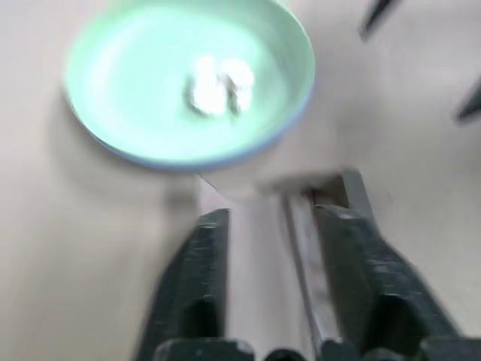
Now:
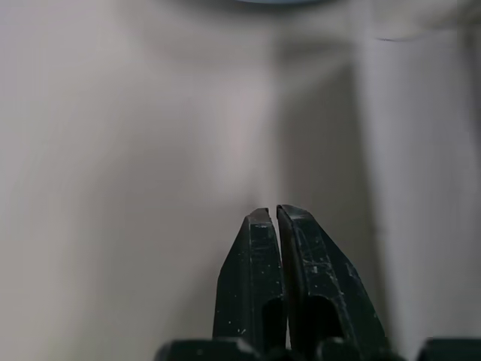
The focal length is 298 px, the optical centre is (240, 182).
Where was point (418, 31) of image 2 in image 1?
[252, 175]
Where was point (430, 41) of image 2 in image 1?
[259, 182]
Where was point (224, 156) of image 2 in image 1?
[119, 262]
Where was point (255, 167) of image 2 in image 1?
[143, 270]
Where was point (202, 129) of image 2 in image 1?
[102, 241]
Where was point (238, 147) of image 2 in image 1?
[131, 254]
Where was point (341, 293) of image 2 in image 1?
on the gripper
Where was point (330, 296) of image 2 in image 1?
on the gripper
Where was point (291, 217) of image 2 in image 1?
on the gripper
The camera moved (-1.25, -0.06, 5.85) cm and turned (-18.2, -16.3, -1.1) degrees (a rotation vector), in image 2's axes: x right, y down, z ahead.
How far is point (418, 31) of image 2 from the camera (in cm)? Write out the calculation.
Match in image 1: (252, 175)
Lens distortion: small
Without the rotation = (252, 175) rotated by (18.2, 16.3, 1.1) degrees = (346, 73)
Shift in x = 346 - 418 = -72 px
Pixels from centre = 346 - 240 = 106 px
Depth = (focal length * move right - pixels from centre * move ahead) / shift = (298 * (-1.25) - 106 * 5.85) / (-72) = (-372.5 - 620.1) / (-72) = -992.6 / (-72) = 13.8 cm
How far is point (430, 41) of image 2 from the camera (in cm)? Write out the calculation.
Match in image 1: (259, 182)
Lens distortion: small
Without the rotation = (259, 182) rotated by (18.2, 16.3, 1.1) degrees = (353, 81)
Shift in x = 353 - 430 = -77 px
Pixels from centre = 353 - 240 = 113 px
Depth = (focal length * move right - pixels from centre * move ahead) / shift = (298 * (-1.25) - 113 * 5.85) / (-77) = (-372.5 - 661.05) / (-77) = -1033.55 / (-77) = 13.4 cm
